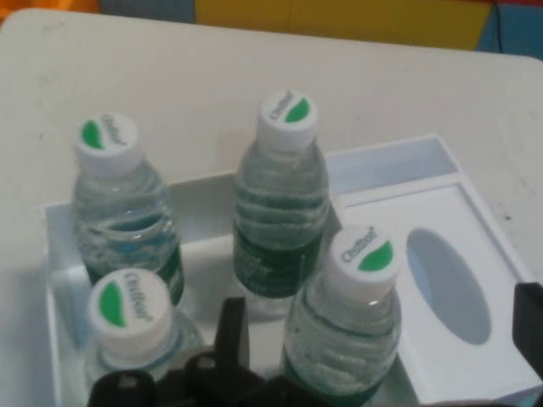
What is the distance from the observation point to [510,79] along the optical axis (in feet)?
2.082

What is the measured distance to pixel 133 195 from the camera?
0.317 metres

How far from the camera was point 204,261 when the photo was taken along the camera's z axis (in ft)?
1.534

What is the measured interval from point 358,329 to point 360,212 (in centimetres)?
14.7

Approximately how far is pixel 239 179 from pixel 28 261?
207 millimetres

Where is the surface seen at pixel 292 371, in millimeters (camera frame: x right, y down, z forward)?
(11, 92, 329)

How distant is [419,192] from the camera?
1.418 ft

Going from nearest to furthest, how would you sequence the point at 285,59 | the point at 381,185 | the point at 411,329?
the point at 411,329 → the point at 381,185 → the point at 285,59

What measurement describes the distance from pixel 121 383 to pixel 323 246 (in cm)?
31.8

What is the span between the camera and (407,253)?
405 millimetres

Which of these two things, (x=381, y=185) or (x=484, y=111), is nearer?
(x=381, y=185)

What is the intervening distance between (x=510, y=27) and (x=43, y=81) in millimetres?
676

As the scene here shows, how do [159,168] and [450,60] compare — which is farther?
[450,60]

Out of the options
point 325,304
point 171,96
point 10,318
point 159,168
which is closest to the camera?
point 325,304

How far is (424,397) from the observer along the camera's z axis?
33.8 cm

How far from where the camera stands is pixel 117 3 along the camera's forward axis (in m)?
0.933

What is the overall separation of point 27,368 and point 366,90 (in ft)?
1.315

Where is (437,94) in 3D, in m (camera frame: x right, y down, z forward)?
(0.168, -0.111, 0.615)

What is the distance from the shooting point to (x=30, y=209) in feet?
1.619

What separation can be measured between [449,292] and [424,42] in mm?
636

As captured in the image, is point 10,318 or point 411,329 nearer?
point 411,329

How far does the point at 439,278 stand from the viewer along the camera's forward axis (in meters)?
0.406

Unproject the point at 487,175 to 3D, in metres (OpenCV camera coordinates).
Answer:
(0.195, -0.025, 0.550)
